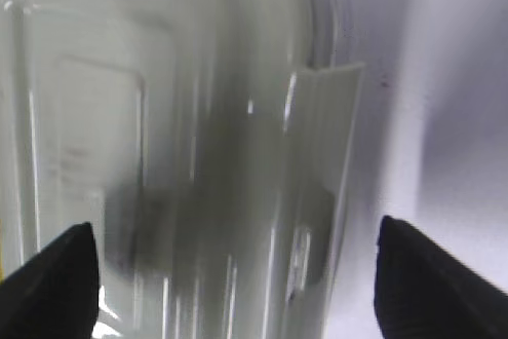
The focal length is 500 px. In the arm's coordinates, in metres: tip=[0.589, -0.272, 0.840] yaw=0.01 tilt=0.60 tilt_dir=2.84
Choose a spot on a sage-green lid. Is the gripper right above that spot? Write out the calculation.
Sage-green lid: at (177, 159)
Where the gripper would land: (235, 256)
Offset right in the image: about -0.007 m
Offset up in the image: about 0.026 m
Image right, in the arm's axes = (cos(yaw), sin(yaw)) = (cos(0.01), sin(0.01)) = (1.000, 0.010)
Image up, in the arm's axes = (-sin(yaw), cos(yaw)) = (-0.010, 1.000)
Move = offset right * image right + offset up * image up = -0.007 * (1.000, 0.010) + 0.026 * (-0.010, 1.000) = (-0.007, 0.026) m
Target = tip + move = (0.589, -0.272) + (-0.007, 0.026) = (0.582, -0.246) m
Distance to move = sqrt((-0.007)^2 + 0.026^2) = 0.027 m
Lined up (within 0.02 m)? 0.027 >= 0.02, so no
